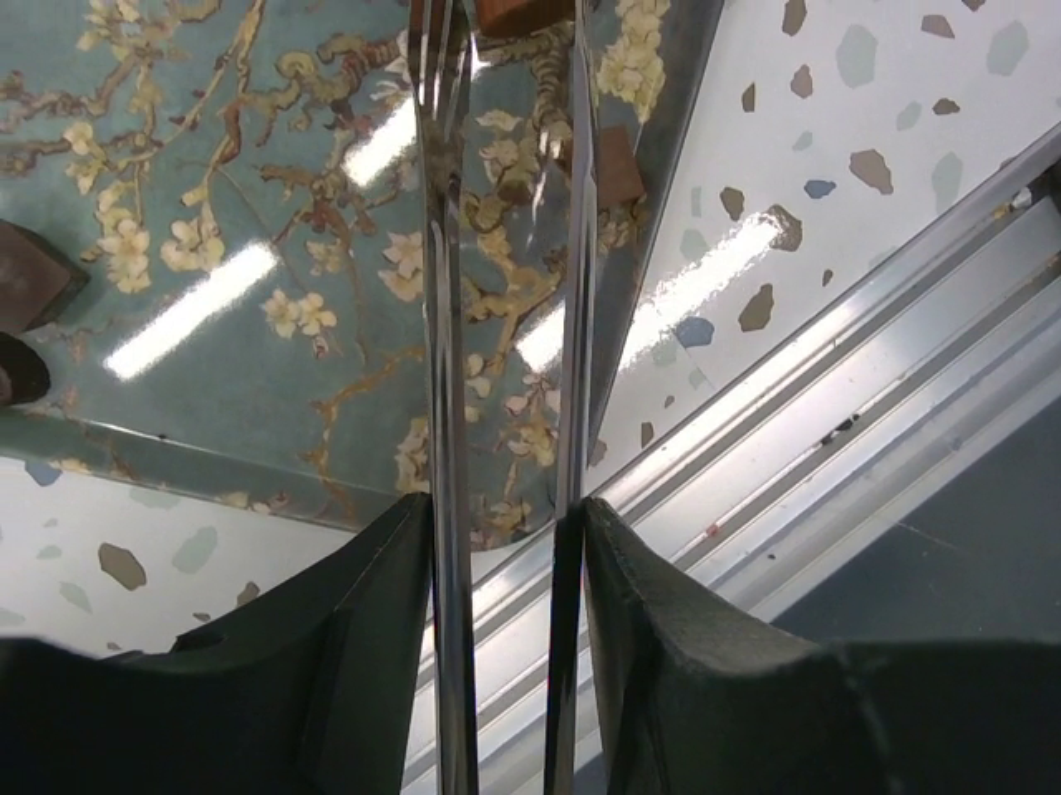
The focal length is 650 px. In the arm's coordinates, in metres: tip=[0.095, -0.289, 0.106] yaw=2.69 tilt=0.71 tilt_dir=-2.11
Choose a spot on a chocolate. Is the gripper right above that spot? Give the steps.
Chocolate: at (42, 280)
Where the gripper would land: (496, 436)
Offset right in the image ≈ -0.140 m
Offset up in the image ≈ 0.053 m
Image right, in the arm's axes = (cos(yaw), sin(yaw)) = (cos(2.69), sin(2.69)) = (-0.900, 0.436)
Image up, in the arm's axes = (-sin(yaw), cos(yaw)) = (-0.436, -0.900)
Move = offset right × image right + offset up × image up = -0.140 × (-0.900, 0.436) + 0.053 × (-0.436, -0.900) = (0.103, -0.109) m
New position = tip + move = (0.095, -0.289) + (0.103, -0.109) = (0.198, -0.398) m
Distance to move = √(0.103² + (-0.109)²) = 0.150 m
Lined up (within 0.02 m)? 0.150 ≥ 0.02, so no
